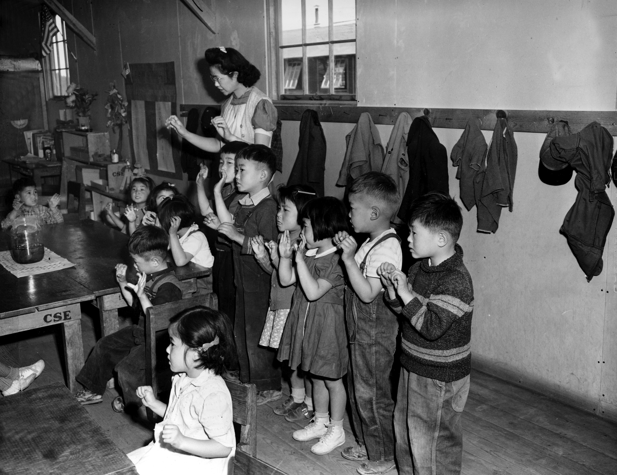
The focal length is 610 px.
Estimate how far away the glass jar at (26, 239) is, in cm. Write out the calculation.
Opposite edges: (26, 216), (26, 263)
True span: about 26.5 cm
Span in pixels = 263 - 216 = 47 px
Depth = focal length * true span / span in pixels = 610 * 26.5 / 47 = 343.9 cm
